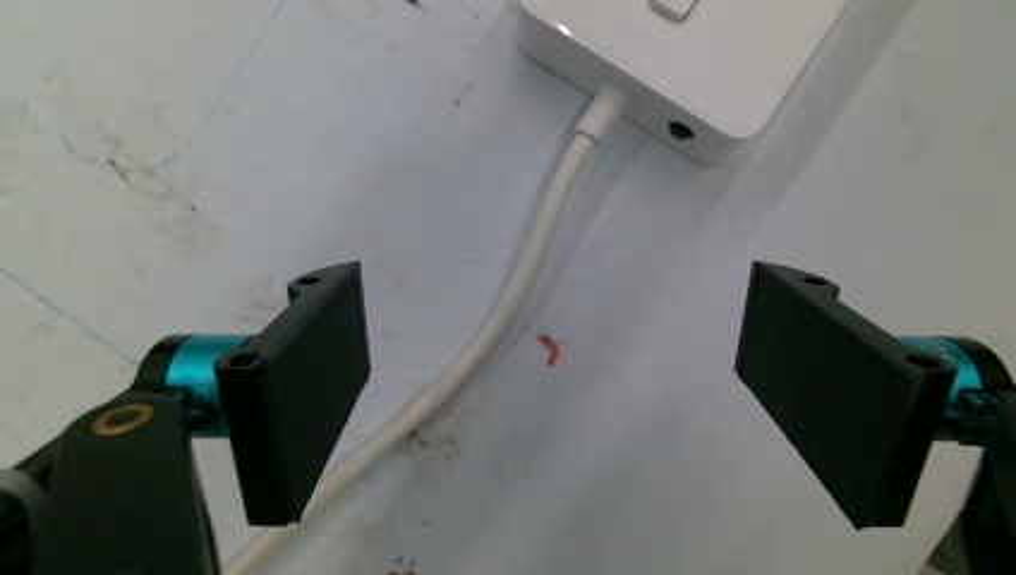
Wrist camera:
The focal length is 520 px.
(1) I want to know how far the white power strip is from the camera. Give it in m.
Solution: 0.153
